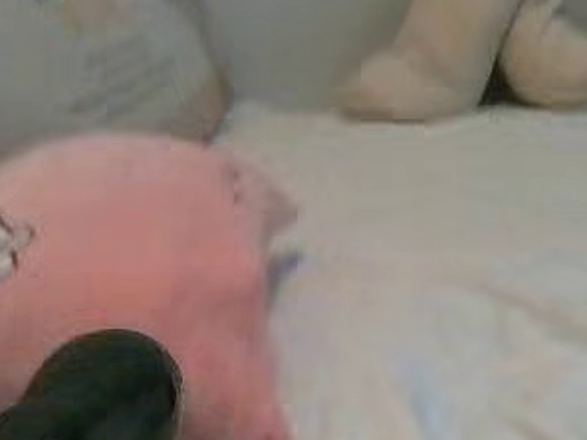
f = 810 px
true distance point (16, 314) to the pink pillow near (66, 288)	2.7 centimetres.
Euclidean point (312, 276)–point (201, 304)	26.8 centimetres.
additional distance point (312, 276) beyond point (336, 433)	23.8 centimetres.
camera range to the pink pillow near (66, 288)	42.0 centimetres.
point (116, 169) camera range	56.3 centimetres.
